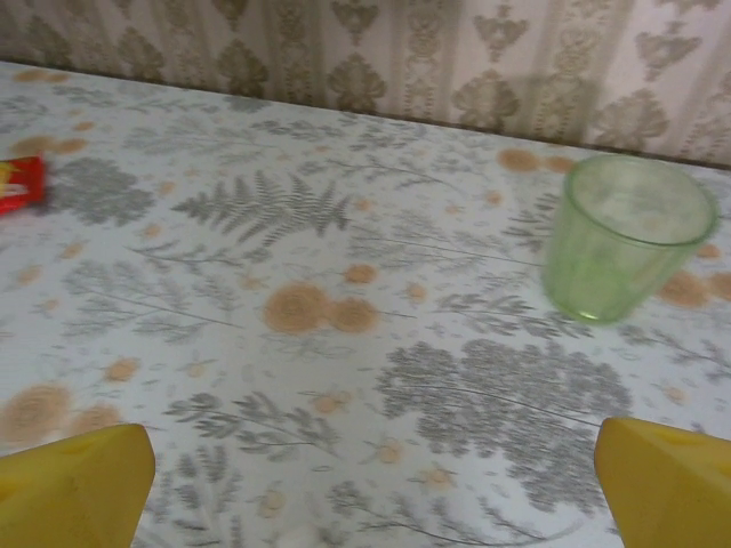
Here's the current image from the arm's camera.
- Work out how far the surface at (441, 122) is from the surface at (383, 473). Reply in plain English.
- About 15in apart.
- Which lies at the greater depth: the surface at (420, 65) or the surface at (383, 473)? Reply in plain English.
- Probably the surface at (420, 65).
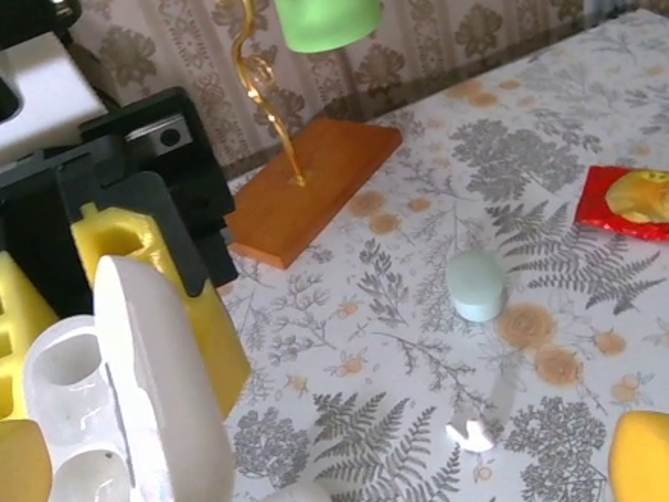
- Work out how far the surface at (378, 356) is from the pale green disc near (476, 286). Reply in plain English.
- About 4in apart.
- Which lies at the greater depth: the case near (83, 464) or the surface at (211, 307)? Reply in plain English.
- Probably the surface at (211, 307).
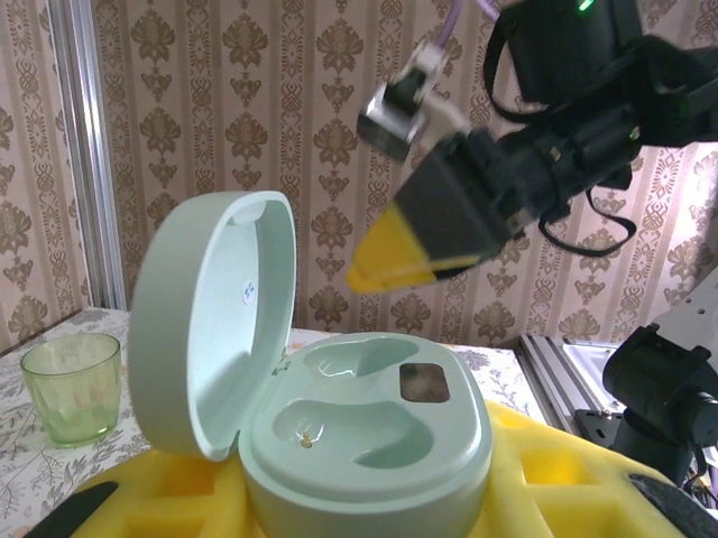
- Work out how far the surface at (649, 235) is from the surface at (228, 483). Reply in plain English.
- About 30in apart.
- Which lies at the greater depth: the charging case near (370, 471) or the surface at (21, 228)? Reply in plain English.
- Probably the surface at (21, 228).
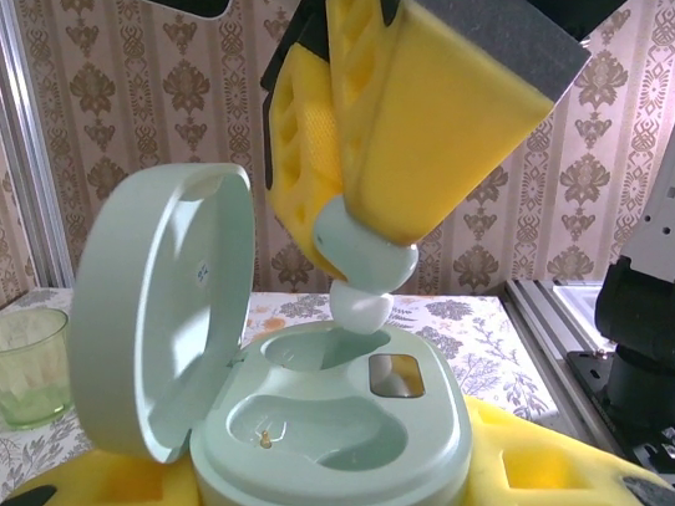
- Work out how far the charging case near (336, 449) is from the surface at (653, 244). Reply in plain English.
- About 16in apart.
- Which lies at the greater depth: the charging case near (336, 449) or the surface at (201, 107)? Reply in plain English.
- Probably the surface at (201, 107).
